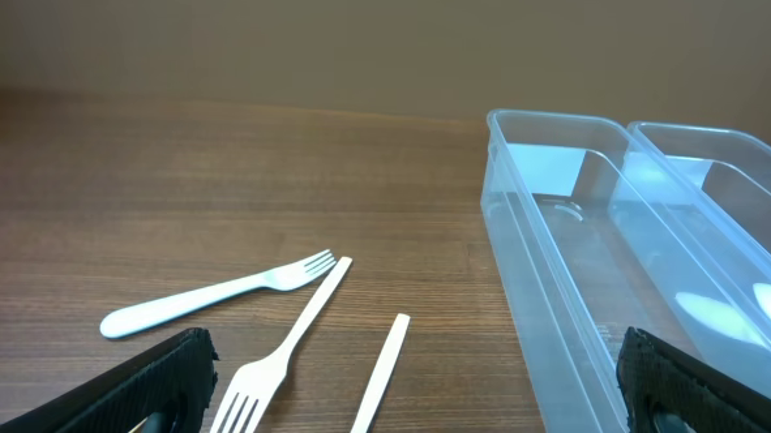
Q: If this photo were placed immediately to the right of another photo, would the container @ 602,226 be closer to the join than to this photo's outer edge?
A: no
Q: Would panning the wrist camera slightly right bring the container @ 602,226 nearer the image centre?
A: yes
